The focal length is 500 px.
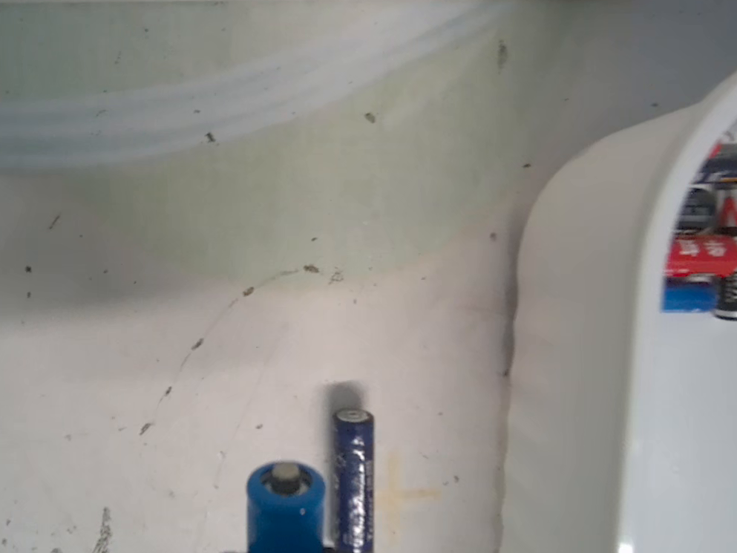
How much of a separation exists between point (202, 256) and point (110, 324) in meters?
0.034

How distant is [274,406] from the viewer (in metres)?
0.161

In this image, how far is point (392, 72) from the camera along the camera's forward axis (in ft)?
0.517

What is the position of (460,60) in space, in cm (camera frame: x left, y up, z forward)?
(-2.7, 6.4, 16.3)

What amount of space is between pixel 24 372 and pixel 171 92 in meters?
0.091

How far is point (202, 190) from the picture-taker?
14.5 centimetres

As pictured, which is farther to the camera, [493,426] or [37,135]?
[493,426]

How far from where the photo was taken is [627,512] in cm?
12.0

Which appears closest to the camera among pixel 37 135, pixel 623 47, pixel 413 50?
pixel 37 135

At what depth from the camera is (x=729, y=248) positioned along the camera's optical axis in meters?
0.182

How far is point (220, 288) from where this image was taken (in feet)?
0.495

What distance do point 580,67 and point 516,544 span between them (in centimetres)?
14.6

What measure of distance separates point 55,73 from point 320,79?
0.254ft

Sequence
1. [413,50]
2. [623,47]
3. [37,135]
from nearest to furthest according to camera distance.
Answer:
1. [37,135]
2. [413,50]
3. [623,47]

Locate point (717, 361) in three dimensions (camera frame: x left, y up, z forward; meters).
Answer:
(-0.121, -0.028, 0.202)

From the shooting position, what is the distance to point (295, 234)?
156mm

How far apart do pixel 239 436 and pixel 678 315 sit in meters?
0.157

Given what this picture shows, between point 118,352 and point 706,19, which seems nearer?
point 118,352

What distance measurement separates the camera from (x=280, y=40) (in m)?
0.147

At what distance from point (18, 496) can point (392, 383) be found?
0.124m

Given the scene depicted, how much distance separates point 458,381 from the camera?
17.8 centimetres

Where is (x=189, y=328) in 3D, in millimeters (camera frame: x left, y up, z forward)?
(57, -15, 150)

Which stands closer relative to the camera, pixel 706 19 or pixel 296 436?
pixel 296 436
